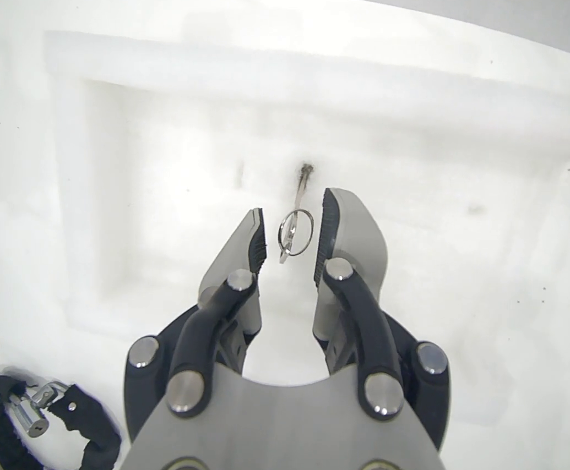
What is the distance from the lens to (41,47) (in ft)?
0.526

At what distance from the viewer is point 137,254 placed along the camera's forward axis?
0.662ft

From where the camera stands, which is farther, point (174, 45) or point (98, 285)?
point (98, 285)

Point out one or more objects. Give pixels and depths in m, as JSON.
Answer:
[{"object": "key", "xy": [299, 190], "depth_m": 0.150}]

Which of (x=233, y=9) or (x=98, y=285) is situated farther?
(x=98, y=285)

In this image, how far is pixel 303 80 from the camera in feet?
0.426

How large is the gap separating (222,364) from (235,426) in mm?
18

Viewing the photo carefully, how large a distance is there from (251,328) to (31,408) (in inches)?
12.28

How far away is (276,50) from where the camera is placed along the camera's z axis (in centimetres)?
13.1

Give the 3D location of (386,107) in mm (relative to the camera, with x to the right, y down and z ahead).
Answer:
(51, -64, 125)

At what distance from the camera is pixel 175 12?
13.9 centimetres

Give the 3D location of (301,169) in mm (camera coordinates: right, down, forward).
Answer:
(9, -37, 146)

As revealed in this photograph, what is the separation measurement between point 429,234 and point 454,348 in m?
0.098

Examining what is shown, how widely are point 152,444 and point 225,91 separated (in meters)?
0.150

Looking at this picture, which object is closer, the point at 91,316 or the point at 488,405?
the point at 488,405

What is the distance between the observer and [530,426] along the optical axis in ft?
0.664

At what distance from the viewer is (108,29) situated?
15.1cm

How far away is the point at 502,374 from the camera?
189 millimetres
